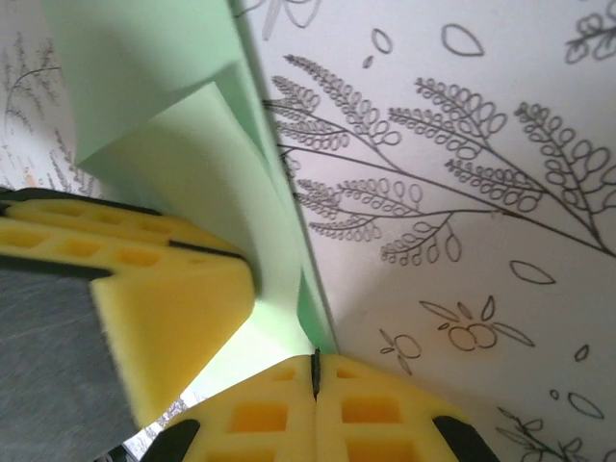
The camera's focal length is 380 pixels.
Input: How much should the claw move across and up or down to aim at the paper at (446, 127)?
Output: 20 millimetres to the right and 61 millimetres up.
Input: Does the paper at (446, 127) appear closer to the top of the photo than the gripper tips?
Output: Yes.
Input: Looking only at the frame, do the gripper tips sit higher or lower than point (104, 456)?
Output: Higher.
